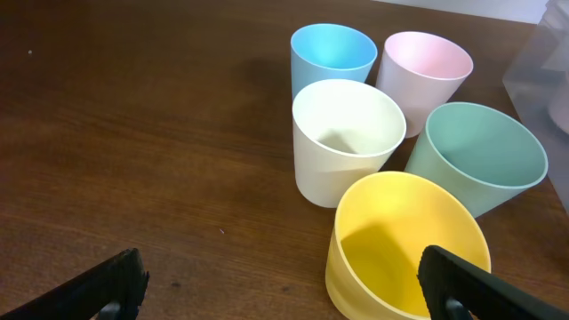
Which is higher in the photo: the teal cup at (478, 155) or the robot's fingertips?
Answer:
the teal cup at (478, 155)
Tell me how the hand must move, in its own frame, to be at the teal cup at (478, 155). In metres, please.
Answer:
right: 0.156 m, down: 0.025 m and forward: 0.139 m
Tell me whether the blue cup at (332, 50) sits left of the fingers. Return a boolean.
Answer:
false
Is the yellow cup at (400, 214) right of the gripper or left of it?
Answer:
right
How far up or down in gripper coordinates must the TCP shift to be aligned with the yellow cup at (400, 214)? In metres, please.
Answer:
down: 0.040 m
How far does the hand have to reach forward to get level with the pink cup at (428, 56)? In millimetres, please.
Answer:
228 mm
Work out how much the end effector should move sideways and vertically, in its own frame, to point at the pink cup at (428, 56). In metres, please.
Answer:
right: 0.140 m and up: 0.040 m
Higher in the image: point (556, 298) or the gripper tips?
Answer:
the gripper tips
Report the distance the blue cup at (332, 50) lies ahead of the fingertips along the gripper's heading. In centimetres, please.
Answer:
23.3 cm
